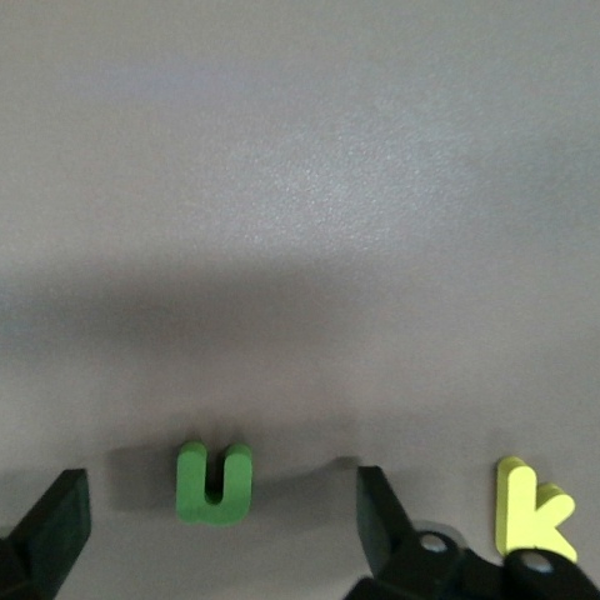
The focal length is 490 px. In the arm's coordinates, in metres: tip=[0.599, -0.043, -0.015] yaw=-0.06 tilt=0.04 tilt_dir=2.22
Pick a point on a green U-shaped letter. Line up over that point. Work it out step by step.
Green U-shaped letter: at (215, 511)
Spot straight below the gripper: (223, 478)
Error right in the picture ~ -0.001 m
Error up in the picture ~ -0.004 m
Picture right, in the arm's axes = (cos(yaw), sin(yaw)) = (cos(-0.06), sin(-0.06)) = (0.998, -0.060)
Picture up, in the arm's axes = (-sin(yaw), cos(yaw)) = (0.060, 0.998)
Move = error right * picture right + error up * picture up = -0.001 * (0.998, -0.060) + (-0.004) * (0.060, 0.998) = (-0.001, -0.004) m
New position = tip + move = (0.599, -0.043) + (-0.001, -0.004) = (0.598, -0.047) m
Length of the move = sqrt((-0.001)**2 + (-0.004)**2) = 0.004 m
Lined up already (within 0.02 m)? 0.004 < 0.02, so yes
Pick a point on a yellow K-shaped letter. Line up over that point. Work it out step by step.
Yellow K-shaped letter: at (531, 510)
Spot straight below the gripper: (223, 478)
Error right in the picture ~ 0.096 m
Error up in the picture ~ -0.005 m
Picture right, in the arm's axes = (cos(yaw), sin(yaw)) = (cos(-0.06), sin(-0.06)) = (0.998, -0.060)
Picture up, in the arm's axes = (-sin(yaw), cos(yaw)) = (0.060, 0.998)
Move = error right * picture right + error up * picture up = 0.096 * (0.998, -0.060) + (-0.005) * (0.060, 0.998) = (0.096, -0.011) m
New position = tip + move = (0.599, -0.043) + (0.096, -0.011) = (0.695, -0.054) m
Length of the move = sqrt(0.096**2 + (-0.011)**2) = 0.097 m
Lined up already (within 0.02 m)? 0.097 >= 0.02, so no
